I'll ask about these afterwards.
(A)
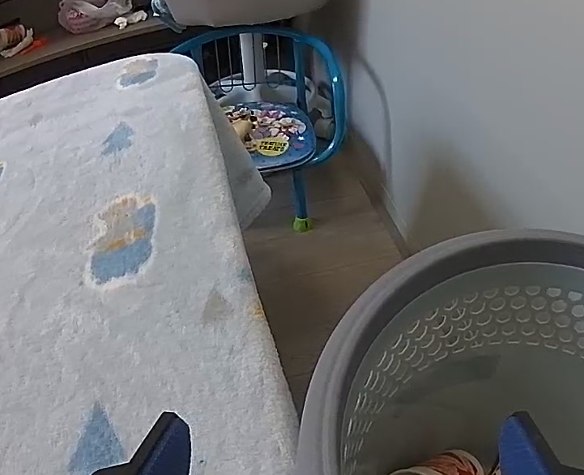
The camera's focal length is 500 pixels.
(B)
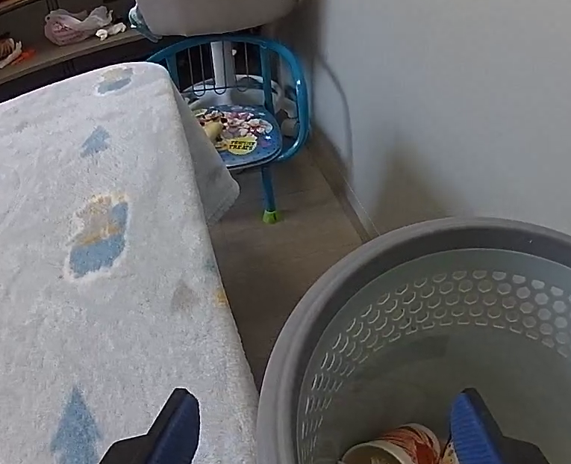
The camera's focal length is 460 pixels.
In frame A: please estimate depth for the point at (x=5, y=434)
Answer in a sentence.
The z-distance from the camera to the point at (x=5, y=434) is 0.22 m.
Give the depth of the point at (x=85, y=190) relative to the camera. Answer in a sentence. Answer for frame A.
From where the picture was taken, the point at (x=85, y=190) is about 0.38 m away.
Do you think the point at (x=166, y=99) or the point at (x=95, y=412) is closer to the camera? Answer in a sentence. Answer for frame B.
Between the point at (x=166, y=99) and the point at (x=95, y=412), the lens is nearest to the point at (x=95, y=412).
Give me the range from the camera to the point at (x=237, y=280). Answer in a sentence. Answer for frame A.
The camera depth at the point at (x=237, y=280) is 0.29 m.
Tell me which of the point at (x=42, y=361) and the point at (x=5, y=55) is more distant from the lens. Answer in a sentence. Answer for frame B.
Checking the point at (x=42, y=361) against the point at (x=5, y=55), the farther from the camera turns out to be the point at (x=5, y=55).
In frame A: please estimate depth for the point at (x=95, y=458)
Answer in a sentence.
The point at (x=95, y=458) sits 0.21 m from the camera.
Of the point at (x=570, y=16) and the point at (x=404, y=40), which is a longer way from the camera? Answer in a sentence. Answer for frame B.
Of the point at (x=570, y=16) and the point at (x=404, y=40), the more distant from the viewpoint is the point at (x=404, y=40).
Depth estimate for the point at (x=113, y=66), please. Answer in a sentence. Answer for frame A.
From where the picture was taken, the point at (x=113, y=66) is about 0.57 m away.
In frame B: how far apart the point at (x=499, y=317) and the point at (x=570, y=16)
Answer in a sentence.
The distance of the point at (x=499, y=317) from the point at (x=570, y=16) is about 0.26 m.
